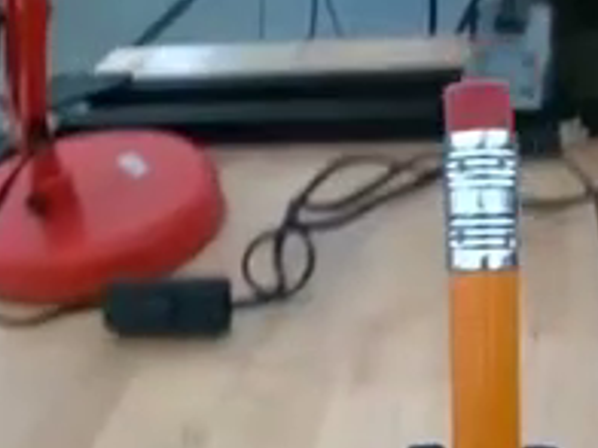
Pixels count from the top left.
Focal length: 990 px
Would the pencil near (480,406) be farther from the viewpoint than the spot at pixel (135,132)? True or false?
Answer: False.
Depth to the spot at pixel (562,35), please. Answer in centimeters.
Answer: About 56.6 centimeters.
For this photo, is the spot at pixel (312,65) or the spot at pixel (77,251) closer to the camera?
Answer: The spot at pixel (77,251).
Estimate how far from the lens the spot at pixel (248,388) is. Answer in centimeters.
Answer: About 42.8 centimeters.
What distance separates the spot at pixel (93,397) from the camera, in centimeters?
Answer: About 44.2 centimeters.
